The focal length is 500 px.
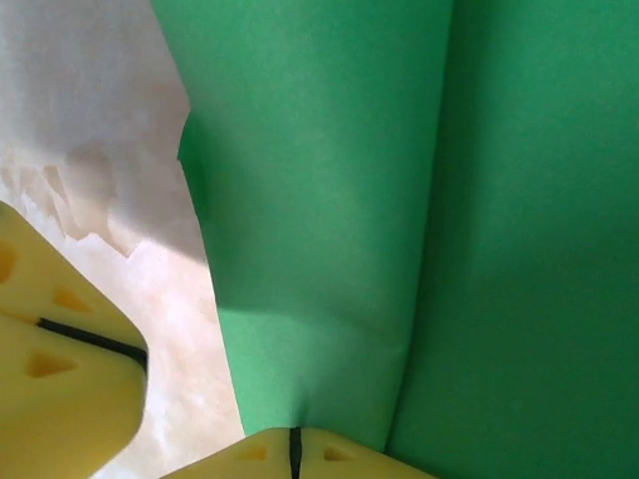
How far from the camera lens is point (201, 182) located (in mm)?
94

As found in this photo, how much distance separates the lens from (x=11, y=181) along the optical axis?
161mm

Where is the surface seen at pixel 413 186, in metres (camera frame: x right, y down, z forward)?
(0.012, -0.007, 0.066)

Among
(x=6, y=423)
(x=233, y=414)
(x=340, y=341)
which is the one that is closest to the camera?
(x=6, y=423)

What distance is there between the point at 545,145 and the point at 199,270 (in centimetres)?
7.2

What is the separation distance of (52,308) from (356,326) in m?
0.045

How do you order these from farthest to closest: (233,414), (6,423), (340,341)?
(233,414), (340,341), (6,423)

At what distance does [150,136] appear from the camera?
106 millimetres

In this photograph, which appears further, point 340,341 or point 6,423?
point 340,341

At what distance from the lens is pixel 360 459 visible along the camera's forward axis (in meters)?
0.075

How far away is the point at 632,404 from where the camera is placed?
56mm

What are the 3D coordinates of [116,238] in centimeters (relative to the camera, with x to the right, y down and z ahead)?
(-5.2, 0.0, 12.4)

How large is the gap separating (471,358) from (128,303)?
0.303ft

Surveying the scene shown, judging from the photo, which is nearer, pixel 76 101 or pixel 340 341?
pixel 340 341

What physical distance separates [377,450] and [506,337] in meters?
0.031

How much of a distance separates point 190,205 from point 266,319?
0.101 feet

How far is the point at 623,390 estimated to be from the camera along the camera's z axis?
0.184ft

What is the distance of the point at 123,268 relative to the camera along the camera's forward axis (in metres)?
0.124

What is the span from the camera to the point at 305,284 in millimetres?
79

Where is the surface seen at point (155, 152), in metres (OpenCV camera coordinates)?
(-0.035, -0.019, 0.106)

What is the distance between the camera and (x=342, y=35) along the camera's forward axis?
2.50 inches

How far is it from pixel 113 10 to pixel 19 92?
0.059 meters

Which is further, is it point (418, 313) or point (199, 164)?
point (199, 164)
